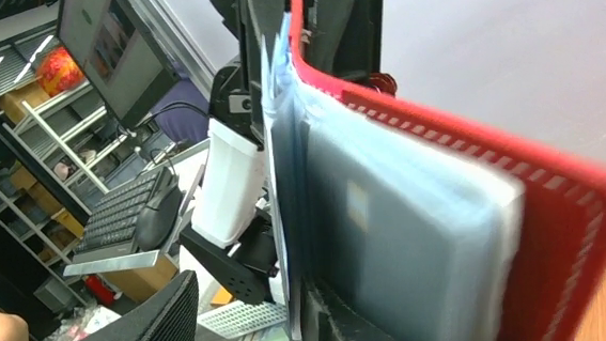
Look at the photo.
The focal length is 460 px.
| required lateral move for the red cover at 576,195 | right |
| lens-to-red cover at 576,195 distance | 67 millimetres |
